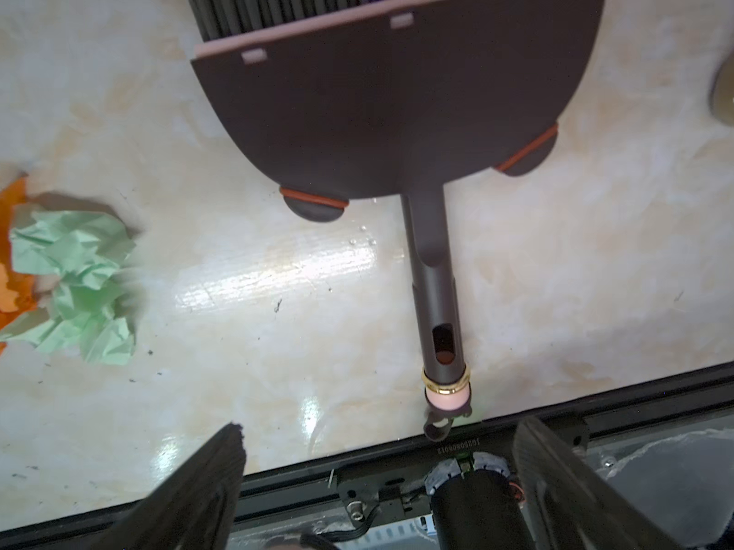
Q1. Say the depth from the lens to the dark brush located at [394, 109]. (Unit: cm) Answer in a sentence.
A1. The estimated depth of the dark brush located at [394, 109] from the camera is 10.6 cm.

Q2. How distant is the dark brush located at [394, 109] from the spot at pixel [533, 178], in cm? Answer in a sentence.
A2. A straight line from the spot at pixel [533, 178] to the dark brush located at [394, 109] would be 9.1 cm long.

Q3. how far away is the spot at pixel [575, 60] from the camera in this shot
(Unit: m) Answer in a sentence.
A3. The spot at pixel [575, 60] appears at a camera distance of 0.102 m.

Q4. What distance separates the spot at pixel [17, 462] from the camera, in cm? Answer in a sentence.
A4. The depth of the spot at pixel [17, 462] is 22.5 cm.

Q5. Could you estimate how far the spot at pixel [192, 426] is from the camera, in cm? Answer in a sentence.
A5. The distance between the lens and the spot at pixel [192, 426] is 22.0 cm.

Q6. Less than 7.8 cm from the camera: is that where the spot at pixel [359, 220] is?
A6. no

